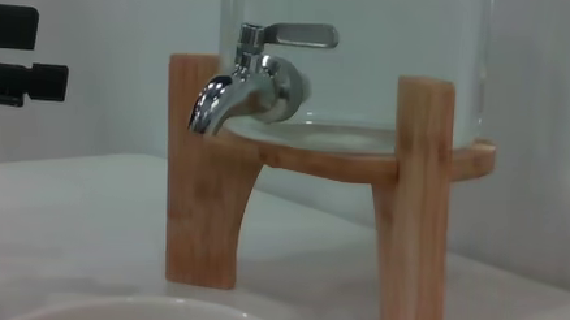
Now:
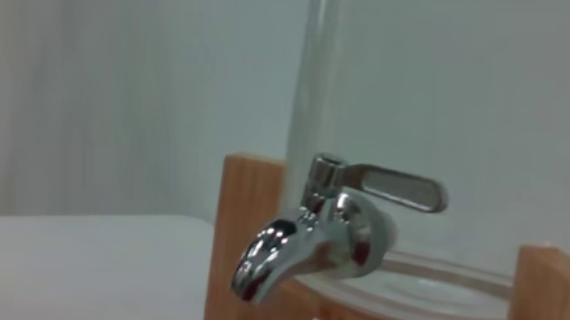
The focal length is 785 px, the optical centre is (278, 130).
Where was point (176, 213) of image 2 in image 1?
[129, 156]
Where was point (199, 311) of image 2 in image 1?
[161, 218]
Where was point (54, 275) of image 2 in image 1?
[27, 204]
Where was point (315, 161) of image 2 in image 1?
[242, 28]
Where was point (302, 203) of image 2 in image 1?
[235, 62]
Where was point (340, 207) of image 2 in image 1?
[264, 65]
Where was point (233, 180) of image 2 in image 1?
[179, 73]
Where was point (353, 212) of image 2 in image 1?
[275, 69]
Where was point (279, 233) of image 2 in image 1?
[218, 85]
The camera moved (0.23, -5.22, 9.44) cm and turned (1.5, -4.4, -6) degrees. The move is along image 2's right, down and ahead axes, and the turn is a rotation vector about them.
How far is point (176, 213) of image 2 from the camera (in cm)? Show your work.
Match in image 1: (129, 156)
Lens distortion: small
Without the rotation = (129, 156) rotated by (-1.5, 4.4, 6) degrees = (188, 164)
Shift in y = 164 - 213 = -49 px
Pixels from centre = 164 - 130 = 34 px
Depth = (focal length * move down - pixels from centre * move ahead) / shift = (785 * (-5.22) - 34 * 9.44) / (-49) = (-4097.7 - 320.96) / (-49) = -4418.66 / (-49) = 90.2 cm
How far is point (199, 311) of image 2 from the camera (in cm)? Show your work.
Match in image 1: (161, 218)
Lens distortion: small
Without the rotation = (161, 218) rotated by (-1.5, 4.4, 6) degrees = (212, 228)
Shift in y = 228 - 311 = -83 px
Pixels from centre = 228 - 130 = 98 px
Depth = (focal length * move down - pixels from centre * move ahead) / shift = (785 * (-5.22) - 98 * 9.44) / (-83) = (-4097.7 - 925.12) / (-83) = -5022.82 / (-83) = 60.5 cm
